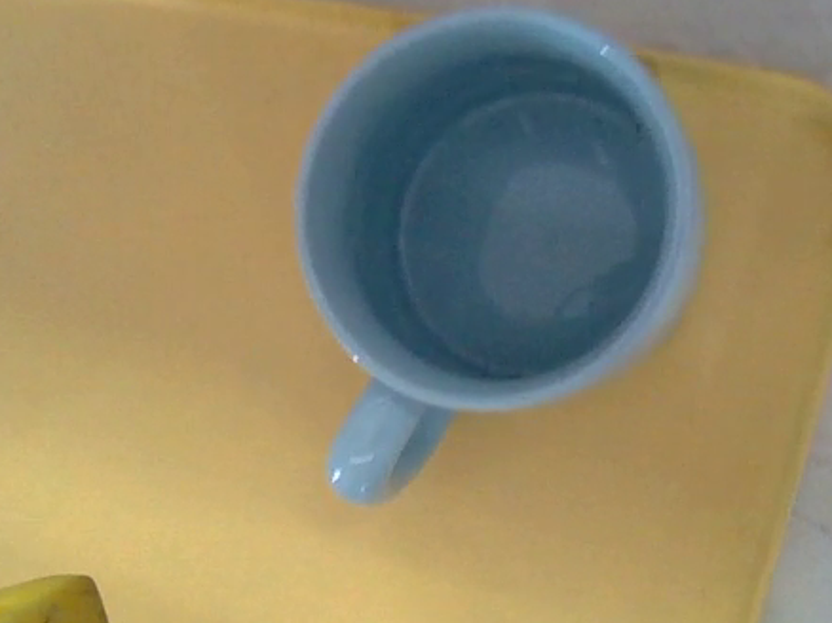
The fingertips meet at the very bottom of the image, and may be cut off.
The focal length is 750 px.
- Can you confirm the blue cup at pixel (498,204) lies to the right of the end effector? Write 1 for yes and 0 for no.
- 1
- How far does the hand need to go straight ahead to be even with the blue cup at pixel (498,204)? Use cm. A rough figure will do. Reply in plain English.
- The along-axis distance from the fingertips to the blue cup at pixel (498,204) works out to 17 cm.
